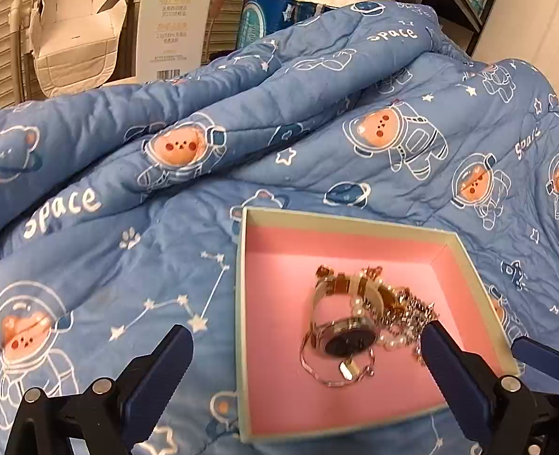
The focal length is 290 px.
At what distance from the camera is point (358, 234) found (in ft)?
0.758

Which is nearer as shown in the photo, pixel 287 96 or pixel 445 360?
pixel 445 360

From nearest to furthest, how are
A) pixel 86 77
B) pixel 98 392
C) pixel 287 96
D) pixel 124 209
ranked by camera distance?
pixel 98 392, pixel 124 209, pixel 287 96, pixel 86 77

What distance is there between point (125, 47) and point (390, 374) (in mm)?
1239

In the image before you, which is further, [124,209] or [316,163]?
[316,163]

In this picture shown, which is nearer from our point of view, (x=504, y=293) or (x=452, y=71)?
(x=504, y=293)

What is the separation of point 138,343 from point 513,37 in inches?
59.52

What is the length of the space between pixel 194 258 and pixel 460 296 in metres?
0.234

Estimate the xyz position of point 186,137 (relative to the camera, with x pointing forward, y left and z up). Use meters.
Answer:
(0.235, 0.082, 0.078)

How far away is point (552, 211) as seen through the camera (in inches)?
11.85

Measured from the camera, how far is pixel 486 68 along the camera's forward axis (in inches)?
10.24

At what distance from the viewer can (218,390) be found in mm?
153

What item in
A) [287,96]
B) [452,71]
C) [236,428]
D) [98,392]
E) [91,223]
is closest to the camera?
[98,392]

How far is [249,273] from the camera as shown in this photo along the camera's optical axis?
0.222 meters

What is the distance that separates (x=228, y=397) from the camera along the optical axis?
15.2 centimetres

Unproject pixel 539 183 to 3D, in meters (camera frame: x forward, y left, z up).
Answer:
(0.298, -0.384, 0.073)

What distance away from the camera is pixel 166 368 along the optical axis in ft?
0.284

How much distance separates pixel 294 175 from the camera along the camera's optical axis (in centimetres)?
29.5

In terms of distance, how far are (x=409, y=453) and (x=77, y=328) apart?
0.237m

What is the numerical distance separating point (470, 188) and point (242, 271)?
29.8cm

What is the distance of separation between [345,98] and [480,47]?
1.187m

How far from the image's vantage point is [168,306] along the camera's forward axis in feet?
0.597

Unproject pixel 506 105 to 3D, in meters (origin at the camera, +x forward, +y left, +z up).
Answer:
(0.253, -0.276, 0.158)
